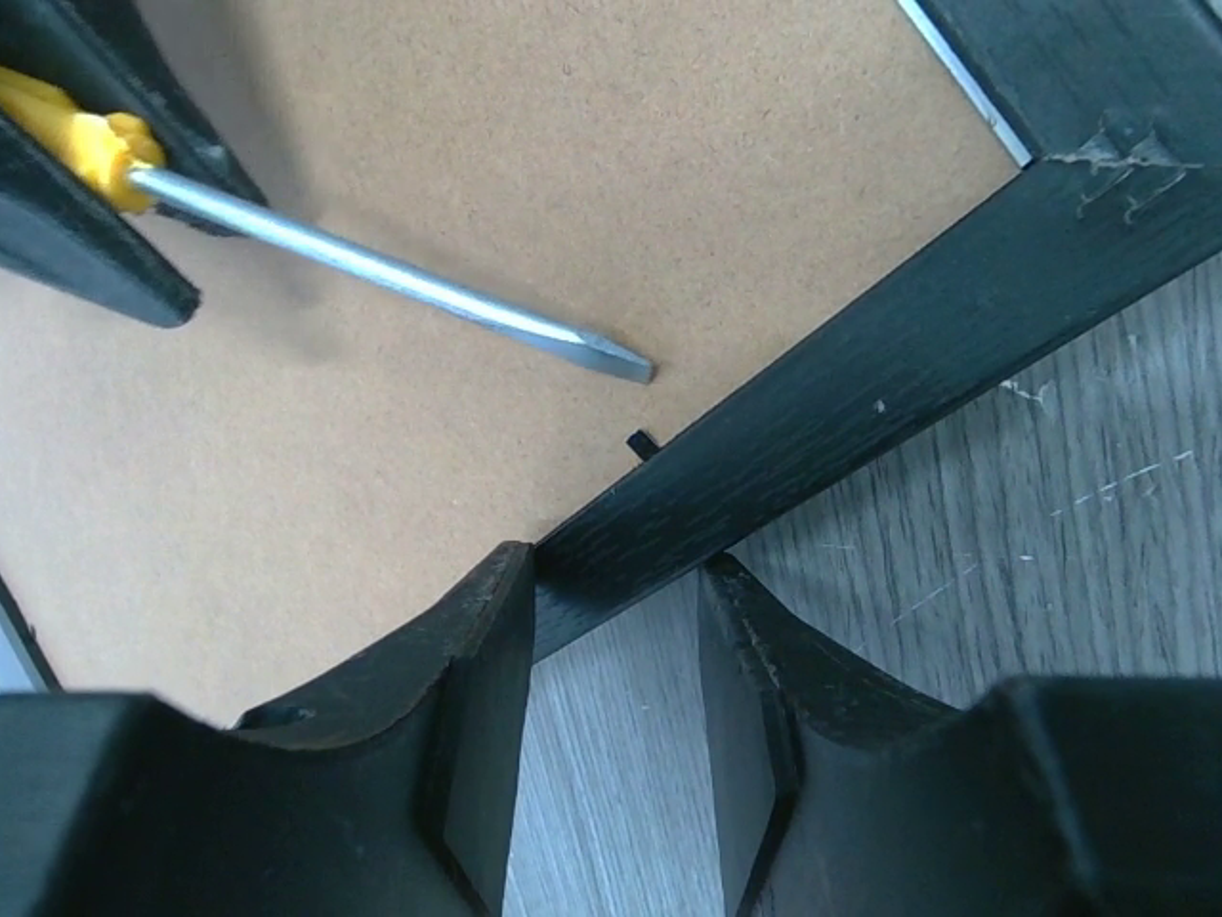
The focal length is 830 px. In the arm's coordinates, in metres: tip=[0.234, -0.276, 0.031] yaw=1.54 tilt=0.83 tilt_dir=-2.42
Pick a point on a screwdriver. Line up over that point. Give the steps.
Screwdriver: pixel (104, 144)
Spot straight below the gripper: (615, 562)
Gap right in the image ≈ -0.071 m
Gap up in the image ≈ 0.072 m
Image right, in the arm's axes = (cos(yaw), sin(yaw)) = (cos(1.54), sin(1.54)) = (0.031, 1.000)
Image up, in the arm's axes = (-sin(yaw), cos(yaw)) = (-1.000, 0.031)
Move = gap right × image right + gap up × image up = -0.071 × (0.031, 1.000) + 0.072 × (-1.000, 0.031) = (-0.074, -0.069) m
Goal = tip + move = (0.234, -0.276) + (-0.074, -0.069) = (0.160, -0.345) m
Length of the move = √((-0.074)² + (-0.069)²) = 0.101 m
Lined up before the move (within 0.02 m)? 0.101 ≥ 0.02, so no
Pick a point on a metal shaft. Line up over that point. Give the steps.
Metal shaft: pixel (543, 333)
Spot straight below the gripper: (615, 562)
Gap right in the image ≈ -0.007 m
Gap up in the image ≈ 0.042 m
Image right, in the arm's axes = (cos(yaw), sin(yaw)) = (cos(1.54), sin(1.54)) = (0.031, 1.000)
Image up, in the arm's axes = (-sin(yaw), cos(yaw)) = (-1.000, 0.031)
Move = gap right × image right + gap up × image up = -0.007 × (0.031, 1.000) + 0.042 × (-1.000, 0.031) = (-0.042, -0.006) m
Goal = tip + move = (0.234, -0.276) + (-0.042, -0.006) = (0.192, -0.282) m
Length of the move = √((-0.042)² + (-0.006)²) = 0.042 m
Lined up before the move (within 0.02 m)? 0.042 ≥ 0.02, so no
